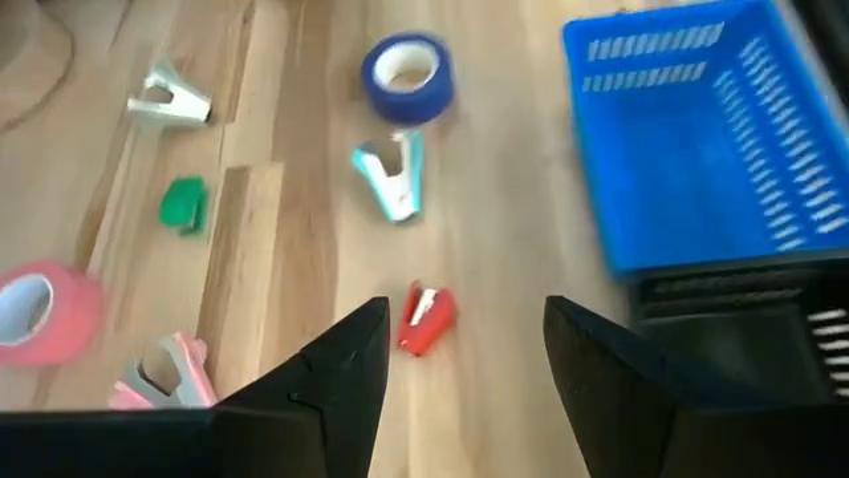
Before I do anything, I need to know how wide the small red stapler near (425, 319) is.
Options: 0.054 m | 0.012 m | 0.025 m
0.025 m
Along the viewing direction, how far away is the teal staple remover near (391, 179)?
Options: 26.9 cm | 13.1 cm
26.9 cm
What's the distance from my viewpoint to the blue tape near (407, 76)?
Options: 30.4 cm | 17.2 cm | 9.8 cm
30.4 cm
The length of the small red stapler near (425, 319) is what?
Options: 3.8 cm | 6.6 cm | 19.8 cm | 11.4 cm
3.8 cm
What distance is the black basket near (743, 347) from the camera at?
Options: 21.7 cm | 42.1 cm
21.7 cm
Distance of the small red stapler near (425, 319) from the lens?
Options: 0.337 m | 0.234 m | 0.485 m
0.234 m
